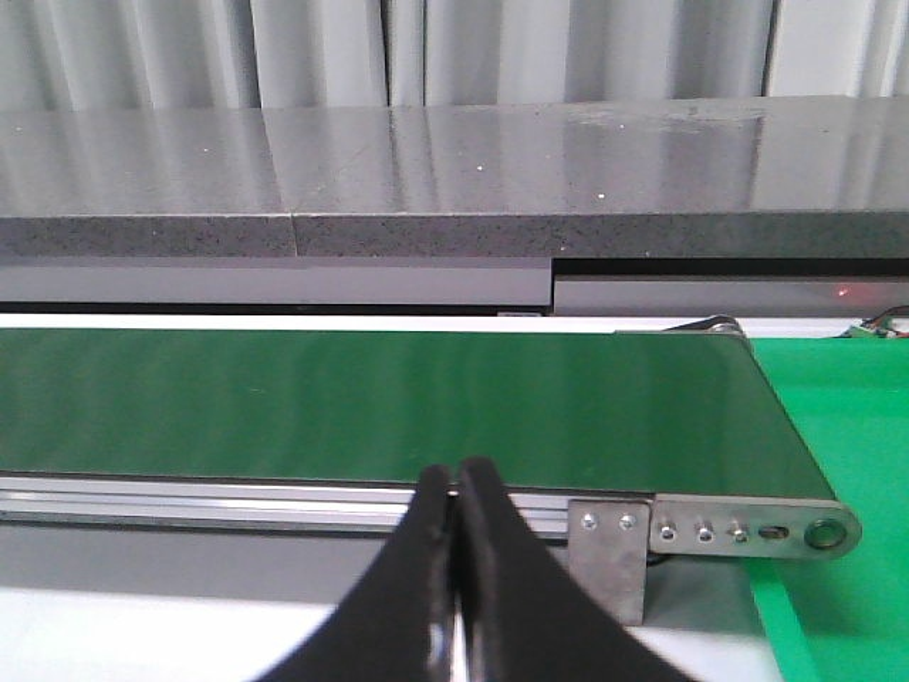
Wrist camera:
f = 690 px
Prompt: Looking through the gripper camera, what's the vertical distance between the gripper's aim line and the metal end bracket at (739, 530)?
Response: 10.4 centimeters down.

Prompt: Where's the metal end bracket at (739, 530) relative to the claw, left or right?
Response: Right.

Prompt: Along the approach vector, what's the offset from the TCP to the metal end bracket at (739, 530)?
Response: 13.4 centimeters.

